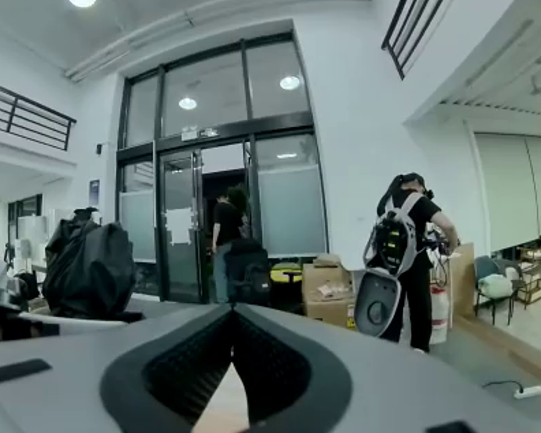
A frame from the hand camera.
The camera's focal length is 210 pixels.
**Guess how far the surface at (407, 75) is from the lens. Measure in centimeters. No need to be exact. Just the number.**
195

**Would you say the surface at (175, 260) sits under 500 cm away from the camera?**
yes

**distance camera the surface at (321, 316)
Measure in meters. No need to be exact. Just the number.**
1.72

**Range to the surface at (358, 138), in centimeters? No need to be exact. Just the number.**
247

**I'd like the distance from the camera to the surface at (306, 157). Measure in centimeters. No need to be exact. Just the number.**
283

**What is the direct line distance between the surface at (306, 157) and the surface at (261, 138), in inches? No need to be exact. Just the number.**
28

